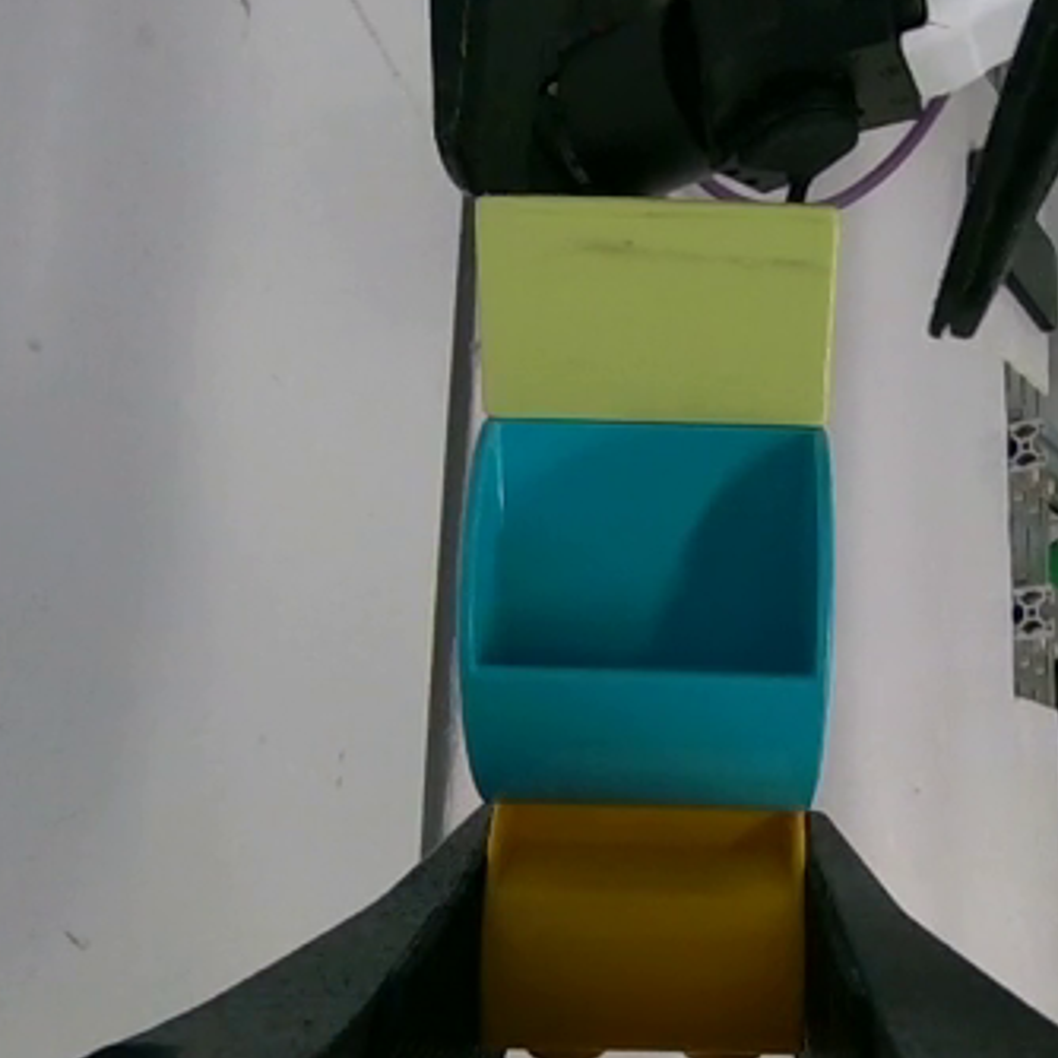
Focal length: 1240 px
Question: Check the length of the lime green plastic brick at 622,305. (in centimeters) Roughly is fine.
Answer: 3 centimeters

Question: So how far away from us is the lime green plastic brick at 622,305 in this picture? (in centimeters) Roughly is fine.
Answer: 10 centimeters

Question: Can I get the width of the lime green plastic brick at 622,305? (in centimeters) Roughly is fine.
Answer: 2 centimeters

